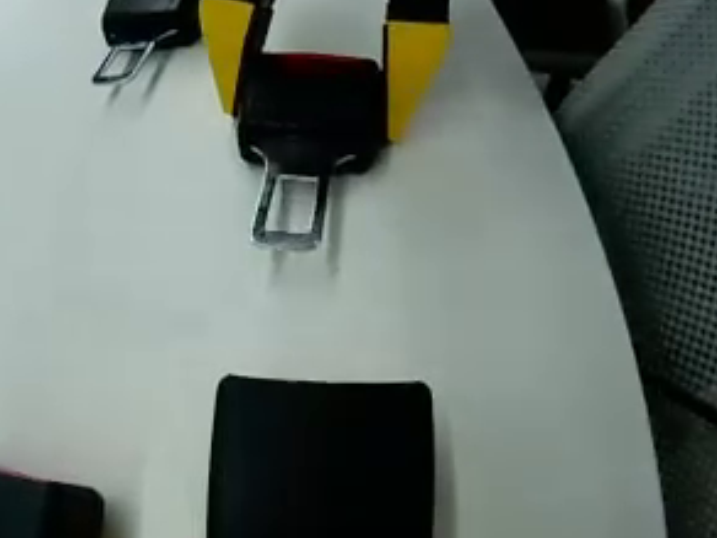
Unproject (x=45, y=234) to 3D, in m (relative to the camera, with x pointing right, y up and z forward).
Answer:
(-0.115, 0.015, 0.167)

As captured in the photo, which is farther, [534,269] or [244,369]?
[534,269]

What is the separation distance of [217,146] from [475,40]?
0.145 metres

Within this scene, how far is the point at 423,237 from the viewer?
0.175 meters

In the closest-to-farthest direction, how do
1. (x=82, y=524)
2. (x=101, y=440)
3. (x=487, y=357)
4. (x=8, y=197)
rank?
(x=82, y=524), (x=101, y=440), (x=487, y=357), (x=8, y=197)

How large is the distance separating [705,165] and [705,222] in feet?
0.071

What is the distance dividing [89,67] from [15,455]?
0.190 meters

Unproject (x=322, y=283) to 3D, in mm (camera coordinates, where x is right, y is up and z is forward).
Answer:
(-11, -5, 163)

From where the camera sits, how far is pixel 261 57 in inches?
7.17

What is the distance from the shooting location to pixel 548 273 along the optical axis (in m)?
0.171

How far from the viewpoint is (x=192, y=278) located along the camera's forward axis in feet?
0.529

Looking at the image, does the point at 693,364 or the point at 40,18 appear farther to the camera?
the point at 40,18

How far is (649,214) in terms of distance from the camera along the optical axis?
18.6 centimetres

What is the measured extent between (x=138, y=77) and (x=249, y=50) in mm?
74

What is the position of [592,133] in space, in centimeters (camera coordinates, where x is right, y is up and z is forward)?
(10.5, 6.1, 21.0)

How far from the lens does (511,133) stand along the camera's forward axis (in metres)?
0.208

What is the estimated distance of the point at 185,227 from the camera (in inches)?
6.77

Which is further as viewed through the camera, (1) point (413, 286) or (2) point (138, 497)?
(1) point (413, 286)

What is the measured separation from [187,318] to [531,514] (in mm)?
118

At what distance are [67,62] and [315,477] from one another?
0.245 metres

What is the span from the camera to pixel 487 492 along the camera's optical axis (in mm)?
131

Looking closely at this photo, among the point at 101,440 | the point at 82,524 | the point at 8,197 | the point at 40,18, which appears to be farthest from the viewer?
the point at 40,18

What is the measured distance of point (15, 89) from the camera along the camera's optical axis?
0.707 feet
